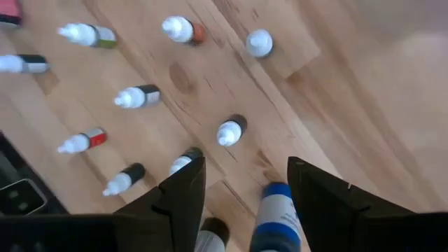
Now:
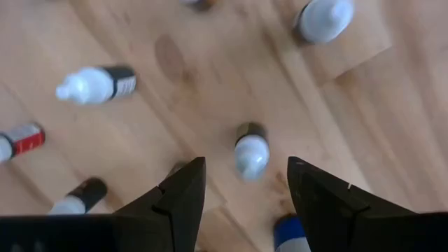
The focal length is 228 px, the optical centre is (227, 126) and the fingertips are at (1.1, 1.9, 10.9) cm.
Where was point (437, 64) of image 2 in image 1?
[354, 62]
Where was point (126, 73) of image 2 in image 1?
[153, 89]
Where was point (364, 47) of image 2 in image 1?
[302, 55]
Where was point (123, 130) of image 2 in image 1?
[153, 127]
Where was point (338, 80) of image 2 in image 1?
[289, 80]
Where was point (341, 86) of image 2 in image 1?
[292, 84]
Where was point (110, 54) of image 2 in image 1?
[144, 78]
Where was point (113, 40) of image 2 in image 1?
[145, 69]
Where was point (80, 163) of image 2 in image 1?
[127, 152]
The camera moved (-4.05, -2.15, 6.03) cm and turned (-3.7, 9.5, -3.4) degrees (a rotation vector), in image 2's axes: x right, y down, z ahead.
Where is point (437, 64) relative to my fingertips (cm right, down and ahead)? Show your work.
Match in image 1: (354, 62)
Lens distortion: small
Without the rotation = (354, 62) rotated by (3.7, -9.5, 3.4) degrees = (314, 57)
Parallax in x = 314 − 437 = -123 px
Pixels from centre = 314 − 227 = 87 px
Depth = (focal length × move right − pixels from centre × move ahead) ÷ parallax = (228 × (-4.05) − 87 × 6.03) ÷ (-123) = (-923.4 − 524.61) ÷ (-123) = -1448.01 ÷ (-123) = 11.8 cm
Right of the camera = (x − centre x) × depth ÷ focal length = (437 − 227) × 11.8 ÷ 228 = 10.9 cm
Down from the camera = (y − centre y) × depth ÷ focal length = (64 − 126) × 11.8 ÷ 228 = -3.2 cm
Offset = (right, down, depth) − fingertips = (10.9, -3.2, 11.8) − (1.1, 1.9, 10.9) = (9.8, -5.1, 0.9) cm
Would closing now pinch that exact spot? no
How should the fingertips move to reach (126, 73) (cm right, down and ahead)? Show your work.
Match in image 1: (153, 89)
Lens distortion: small
Without the rotation = (153, 89) rotated by (3.7, -9.5, 3.4) degrees = (110, 65)
Parallax in x = 110 − 126 = -16 px
Pixels from centre = 110 − 227 = -117 px
Depth = (focal length × move right − pixels from centre × move ahead) ÷ parallax = (228 × (-4.05) − (-117) × 6.03) ÷ (-16) = (-923.4 − (-705.51)) ÷ (-16) = -217.89 ÷ (-16) = 13.6 cm
Right of the camera = (x − centre x) × depth ÷ focal length = (126 − 227) × 13.6 ÷ 228 = -6.0 cm
Down from the camera = (y − centre y) × depth ÷ focal length = (73 − 126) × 13.6 ÷ 228 = -3.2 cm
Offset = (right, down, depth) − fingertips = (-6.0, -3.2, 13.6) − (1.1, 1.9, 10.9) = (-7.1, -5.1, 2.7) cm
Would closing now pinch that exact spot? no
